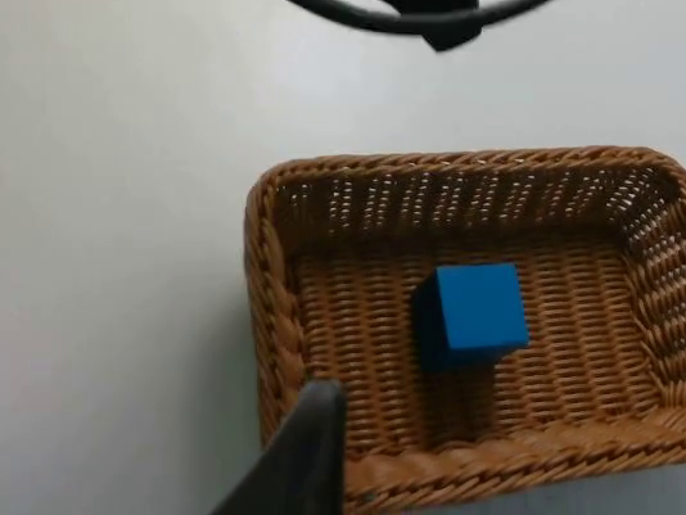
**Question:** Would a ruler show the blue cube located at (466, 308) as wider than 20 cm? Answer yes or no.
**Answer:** no

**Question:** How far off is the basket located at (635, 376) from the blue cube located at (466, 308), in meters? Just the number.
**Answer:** 0.153

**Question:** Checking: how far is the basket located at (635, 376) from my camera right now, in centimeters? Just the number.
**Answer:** 52.4

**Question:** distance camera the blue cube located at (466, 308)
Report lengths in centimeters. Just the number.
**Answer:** 44.6

